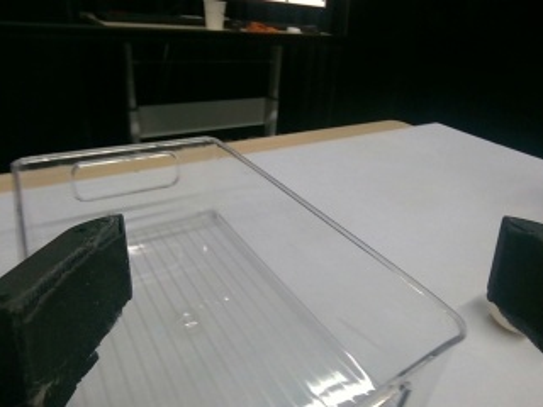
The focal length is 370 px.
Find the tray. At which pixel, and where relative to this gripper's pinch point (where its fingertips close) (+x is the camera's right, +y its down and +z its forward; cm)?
(257, 280), offset (-2.2, 5.3, 17.8)

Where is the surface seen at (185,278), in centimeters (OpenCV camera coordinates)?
(-6.6, 5.8, 28.6)

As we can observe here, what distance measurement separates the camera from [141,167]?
369 millimetres

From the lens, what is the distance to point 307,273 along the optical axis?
274 mm

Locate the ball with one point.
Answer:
(501, 316)

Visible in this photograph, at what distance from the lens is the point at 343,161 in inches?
20.99

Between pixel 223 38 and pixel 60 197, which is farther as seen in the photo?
pixel 223 38

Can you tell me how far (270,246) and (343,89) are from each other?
1397 millimetres

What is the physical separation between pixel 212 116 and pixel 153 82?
362mm

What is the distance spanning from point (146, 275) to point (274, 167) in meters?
0.26

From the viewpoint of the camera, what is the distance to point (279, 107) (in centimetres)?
210.8

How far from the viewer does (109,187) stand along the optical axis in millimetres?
361

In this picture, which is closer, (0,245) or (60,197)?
(0,245)

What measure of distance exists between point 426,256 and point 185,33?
125.3cm

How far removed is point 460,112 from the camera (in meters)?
0.96

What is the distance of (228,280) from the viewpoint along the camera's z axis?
0.29 meters

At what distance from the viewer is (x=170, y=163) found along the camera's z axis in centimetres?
36.8

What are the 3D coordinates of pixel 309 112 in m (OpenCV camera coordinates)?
(0.219, -0.517, 2.096)

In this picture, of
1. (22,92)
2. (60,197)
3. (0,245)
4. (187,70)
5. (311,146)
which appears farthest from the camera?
(187,70)
